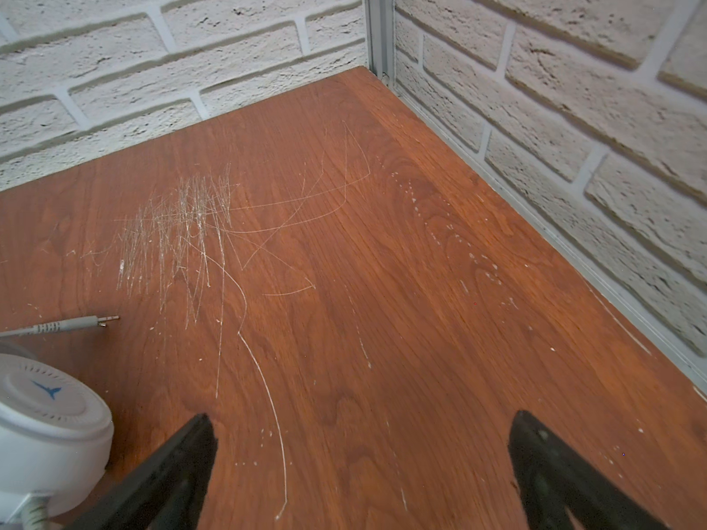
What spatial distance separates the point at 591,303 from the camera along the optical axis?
0.21 meters

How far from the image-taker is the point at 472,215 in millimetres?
268

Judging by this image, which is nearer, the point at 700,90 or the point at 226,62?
the point at 700,90

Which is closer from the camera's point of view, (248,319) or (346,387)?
(346,387)

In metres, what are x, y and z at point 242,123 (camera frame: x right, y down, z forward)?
(-0.147, -0.177, 0.397)

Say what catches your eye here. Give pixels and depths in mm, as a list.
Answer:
- white earcup [22, 413]: 142 mm
- jack plug [90, 321]: 239 mm

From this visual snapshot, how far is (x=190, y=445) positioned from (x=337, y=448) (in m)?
0.13

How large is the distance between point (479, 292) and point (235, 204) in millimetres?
250

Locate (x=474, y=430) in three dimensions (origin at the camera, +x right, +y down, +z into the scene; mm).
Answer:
(74, 94, 181)

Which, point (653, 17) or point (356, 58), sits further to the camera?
point (356, 58)

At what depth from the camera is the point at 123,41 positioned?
0.36 metres

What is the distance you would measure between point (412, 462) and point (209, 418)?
0.14 metres

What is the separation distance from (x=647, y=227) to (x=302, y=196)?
29.1 cm

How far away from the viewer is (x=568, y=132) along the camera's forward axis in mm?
245

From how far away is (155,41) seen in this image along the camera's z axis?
1.221ft

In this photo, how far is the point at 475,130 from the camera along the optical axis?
1.161 ft

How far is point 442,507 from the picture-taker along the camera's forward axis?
165 millimetres

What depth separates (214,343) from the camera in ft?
0.77
